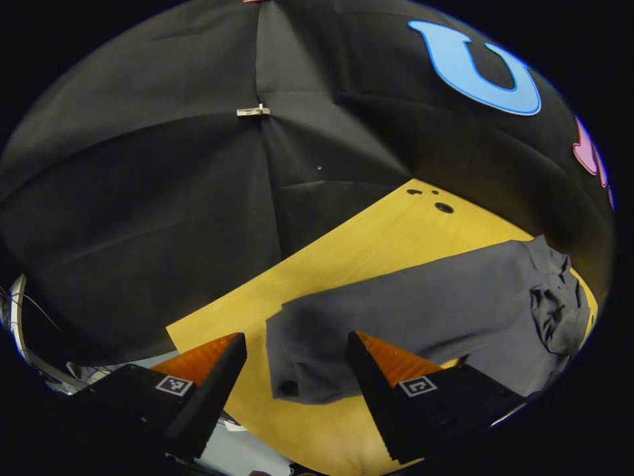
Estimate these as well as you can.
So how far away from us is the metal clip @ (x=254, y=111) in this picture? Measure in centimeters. I'd say 49.1 centimeters.
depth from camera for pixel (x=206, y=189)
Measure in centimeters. The camera is 51.6 centimeters from pixel (x=206, y=189).
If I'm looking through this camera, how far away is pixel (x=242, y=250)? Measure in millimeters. It's roughly 664 millimeters from the lens.
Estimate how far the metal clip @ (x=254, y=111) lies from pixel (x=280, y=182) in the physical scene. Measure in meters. Somewhere around 0.269 meters.
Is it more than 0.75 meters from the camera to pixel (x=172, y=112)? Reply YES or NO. NO.
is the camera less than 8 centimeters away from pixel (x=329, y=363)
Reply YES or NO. NO.
